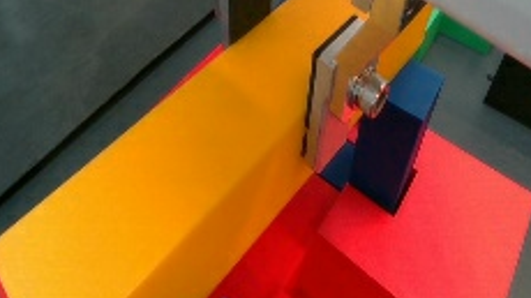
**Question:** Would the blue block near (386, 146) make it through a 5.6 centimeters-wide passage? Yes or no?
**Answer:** Yes

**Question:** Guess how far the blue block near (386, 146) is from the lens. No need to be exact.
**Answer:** ~19 centimeters

